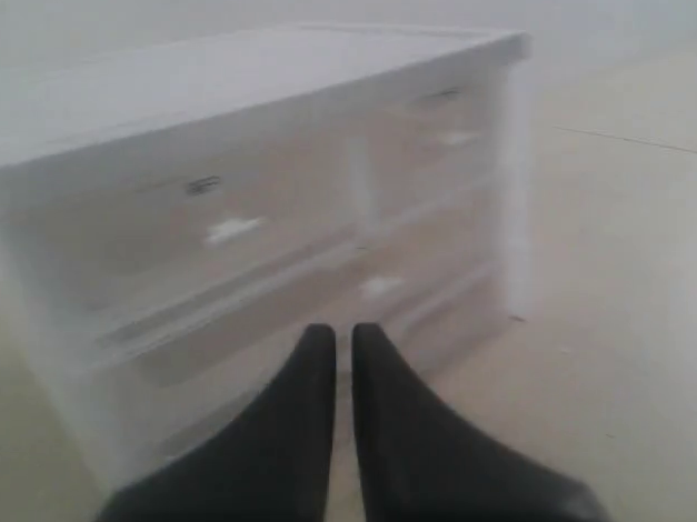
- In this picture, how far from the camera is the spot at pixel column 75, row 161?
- Roughly 21.4cm
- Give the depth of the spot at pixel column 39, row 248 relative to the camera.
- Roughly 21.3cm
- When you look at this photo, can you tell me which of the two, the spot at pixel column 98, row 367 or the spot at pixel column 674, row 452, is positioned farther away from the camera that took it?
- The spot at pixel column 674, row 452
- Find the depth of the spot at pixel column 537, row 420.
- Roughly 37.1cm
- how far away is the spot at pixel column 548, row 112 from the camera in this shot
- Roughly 93.8cm
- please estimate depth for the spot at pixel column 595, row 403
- Roughly 37.8cm
